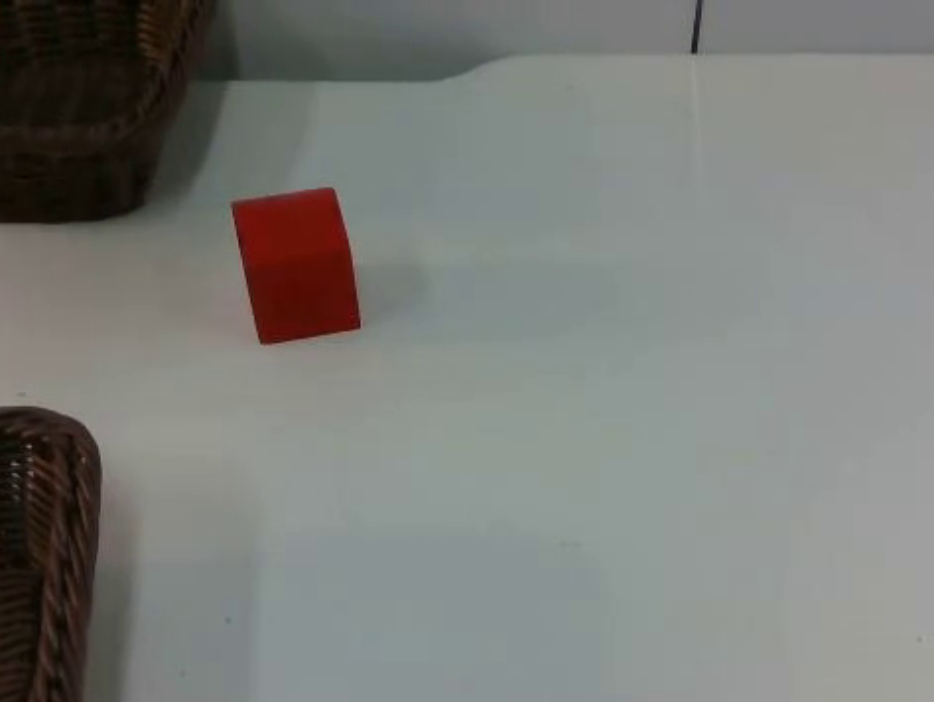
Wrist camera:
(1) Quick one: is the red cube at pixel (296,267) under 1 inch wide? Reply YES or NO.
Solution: NO
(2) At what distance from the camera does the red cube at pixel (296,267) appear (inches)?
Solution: The range from the camera to the red cube at pixel (296,267) is 21.0 inches.
